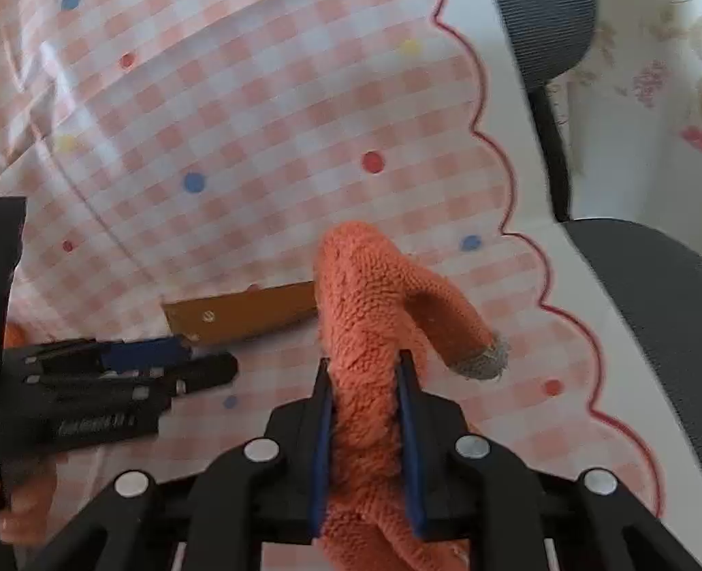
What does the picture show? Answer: A black robot gripper holds a fuzzy orange fabric item above a pink-and-white checked tablecloth, with another gripper at the left and a dark chair at the right.
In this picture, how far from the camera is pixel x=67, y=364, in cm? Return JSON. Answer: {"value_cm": 19.2}
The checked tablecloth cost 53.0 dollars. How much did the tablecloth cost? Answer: The tablecloth cost 53.0 dollars.
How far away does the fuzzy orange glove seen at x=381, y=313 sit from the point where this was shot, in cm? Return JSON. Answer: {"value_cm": 11.7}
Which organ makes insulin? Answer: The pancreas
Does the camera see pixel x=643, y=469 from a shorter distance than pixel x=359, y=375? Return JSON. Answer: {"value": false}
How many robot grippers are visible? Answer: Two robot grippers are visible.
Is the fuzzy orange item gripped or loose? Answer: Gripped between the jaws
